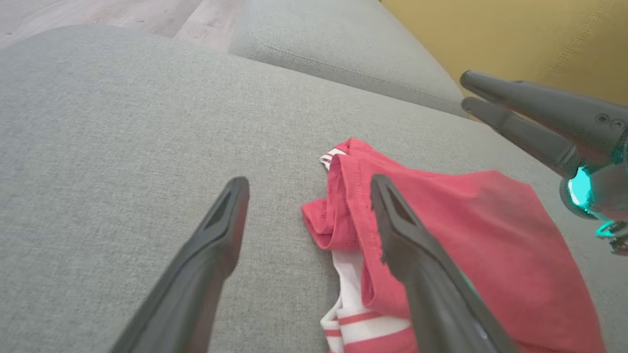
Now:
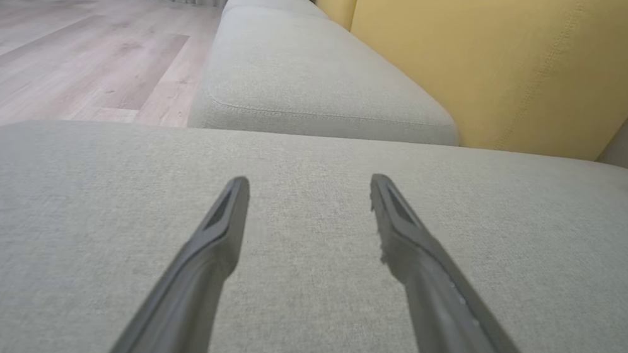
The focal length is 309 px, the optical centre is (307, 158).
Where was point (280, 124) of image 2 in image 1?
[313, 72]
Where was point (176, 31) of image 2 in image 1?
out of view
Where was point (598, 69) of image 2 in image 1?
[602, 73]
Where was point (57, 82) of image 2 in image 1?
[89, 3]
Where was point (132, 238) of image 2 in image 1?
[219, 119]
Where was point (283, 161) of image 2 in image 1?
[325, 94]
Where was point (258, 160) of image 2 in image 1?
[305, 89]
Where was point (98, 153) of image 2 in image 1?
[178, 58]
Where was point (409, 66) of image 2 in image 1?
[433, 45]
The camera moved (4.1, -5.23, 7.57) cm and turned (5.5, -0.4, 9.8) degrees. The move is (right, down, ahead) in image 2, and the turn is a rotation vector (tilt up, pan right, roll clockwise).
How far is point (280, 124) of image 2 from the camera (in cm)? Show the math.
In image 1: (313, 72)
Lens distortion: small
Corrected for the turn = (313, 72) rotated by (-5.5, 0.4, -9.8) degrees = (303, 103)
Disparity in x = 303 - 280 = 23 px
Pixels from centre = 303 - 307 = -4 px
Depth = (focal length * move right - pixels from centre * move ahead) / disparity = (309 * 4.1 - (-4) * 7.57) / 23 = (1266.9 - (-30.28)) / 23 = 1297.18 / 23 = 56.4 cm
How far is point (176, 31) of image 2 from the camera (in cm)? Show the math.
In image 1: out of view, so can't triangulate
Depth ≈ 221.3 cm
